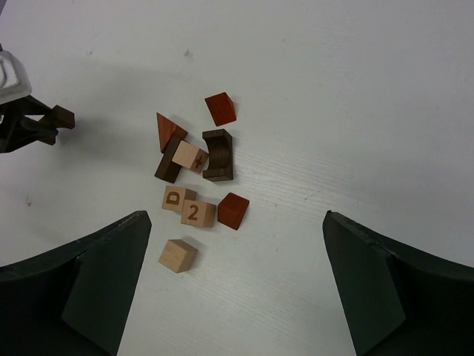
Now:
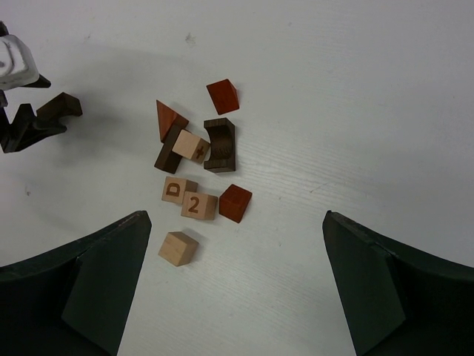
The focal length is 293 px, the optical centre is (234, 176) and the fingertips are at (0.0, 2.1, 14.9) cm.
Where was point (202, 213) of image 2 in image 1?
[201, 221]
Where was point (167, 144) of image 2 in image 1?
[166, 154]
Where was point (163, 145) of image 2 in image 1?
[163, 156]
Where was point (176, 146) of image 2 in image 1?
[176, 156]
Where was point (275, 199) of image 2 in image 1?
[271, 206]
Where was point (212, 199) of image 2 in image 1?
[210, 207]
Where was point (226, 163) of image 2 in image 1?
[224, 172]
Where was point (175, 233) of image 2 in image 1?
[175, 241]
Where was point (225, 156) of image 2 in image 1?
[223, 166]
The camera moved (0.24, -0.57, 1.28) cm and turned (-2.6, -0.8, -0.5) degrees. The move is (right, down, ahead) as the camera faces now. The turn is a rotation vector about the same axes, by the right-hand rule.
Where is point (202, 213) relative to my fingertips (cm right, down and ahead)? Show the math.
Match in image 1: (201, 221)
Lens distortion: small
Without the rotation = (201, 221) rotated by (2.6, 0.8, 0.5) degrees = (205, 207)
Parallax in y = 207 - 213 = -6 px, too small to triangulate
Depth by eye: about 33.2 cm
Right of the camera = (x - centre x) * depth / focal length = (202 - 234) * 33.2 / 293 = -3.6 cm
Down from the camera = (y - centre y) * depth / focal length = (213 - 176) * 33.2 / 293 = 4.2 cm
From the fingertips = (right, down, depth) - fingertips = (-3.6, 4.2, 33.2) - (0.0, 2.1, 14.9) = (-3.6, 2.1, 18.3) cm
Is that point where the fingertips would close? no
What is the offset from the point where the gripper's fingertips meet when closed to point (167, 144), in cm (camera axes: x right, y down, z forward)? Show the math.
Match in image 1: (166, 154)
Lens distortion: small
Without the rotation = (166, 154) rotated by (2.6, 0.8, 0.5) degrees = (170, 140)
Parallax in y = 140 - 144 = -4 px, too small to triangulate
Depth by eye: about 36.2 cm
Right of the camera = (x - centre x) * depth / focal length = (167 - 234) * 36.2 / 293 = -8.3 cm
Down from the camera = (y - centre y) * depth / focal length = (144 - 176) * 36.2 / 293 = -4.0 cm
From the fingertips = (right, down, depth) - fingertips = (-8.3, -4.0, 36.2) - (0.0, 2.1, 14.9) = (-8.3, -6.1, 21.3) cm
Is that point where the fingertips would close? no
